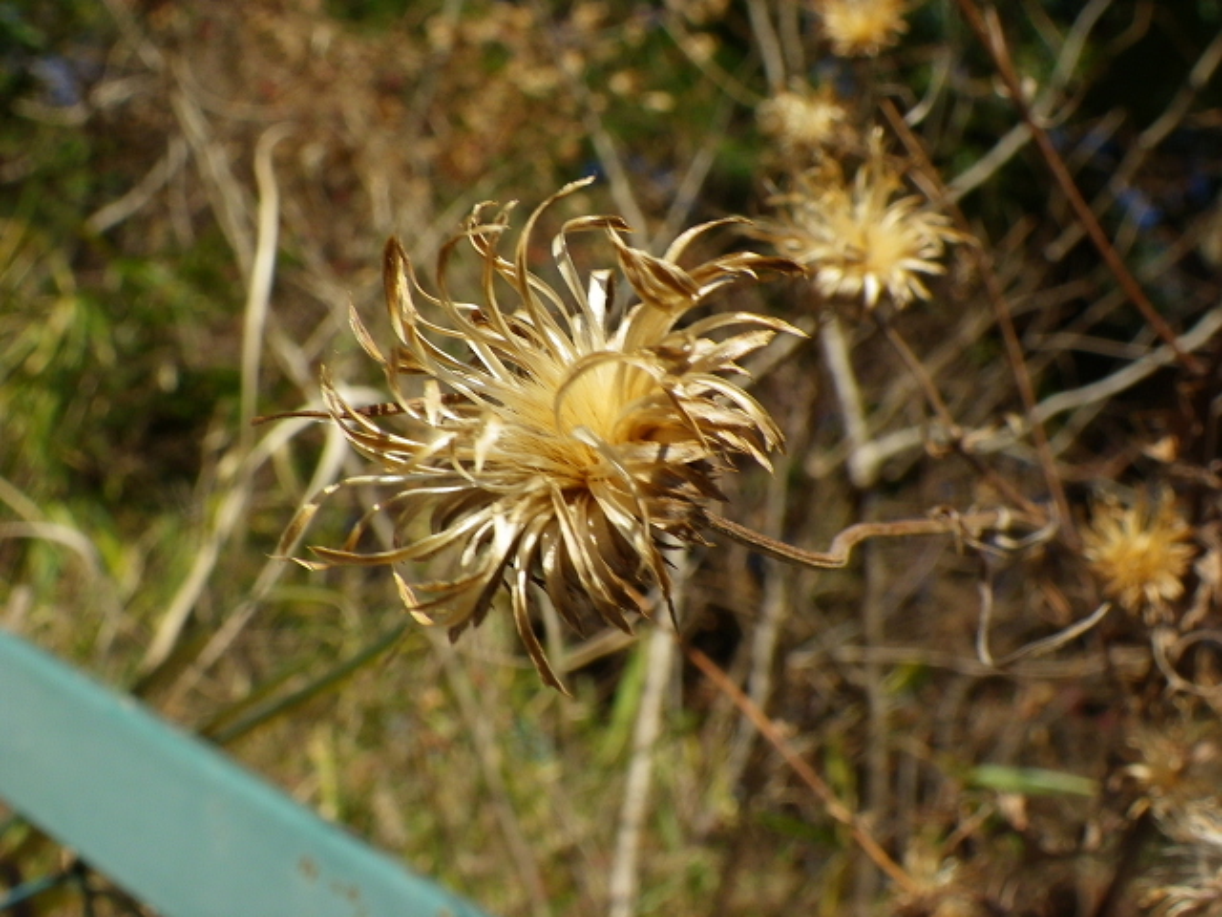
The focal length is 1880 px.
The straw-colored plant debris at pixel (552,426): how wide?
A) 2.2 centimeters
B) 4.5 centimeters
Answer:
B
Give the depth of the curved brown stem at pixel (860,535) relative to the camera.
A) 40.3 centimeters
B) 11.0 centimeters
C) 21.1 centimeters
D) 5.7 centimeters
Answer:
C
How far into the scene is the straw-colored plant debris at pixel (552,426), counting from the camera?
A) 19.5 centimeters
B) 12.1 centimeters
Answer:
A
